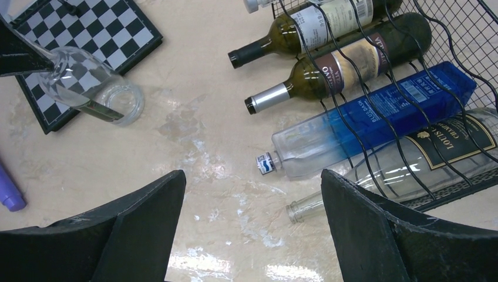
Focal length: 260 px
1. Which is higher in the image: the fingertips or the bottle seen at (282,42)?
The bottle seen at (282,42).
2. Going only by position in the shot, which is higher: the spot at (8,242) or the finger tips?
The finger tips.
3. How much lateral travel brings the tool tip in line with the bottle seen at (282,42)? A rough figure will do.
Right: 50 millimetres.
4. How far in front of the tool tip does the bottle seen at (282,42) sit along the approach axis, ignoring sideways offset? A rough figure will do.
326 millimetres.
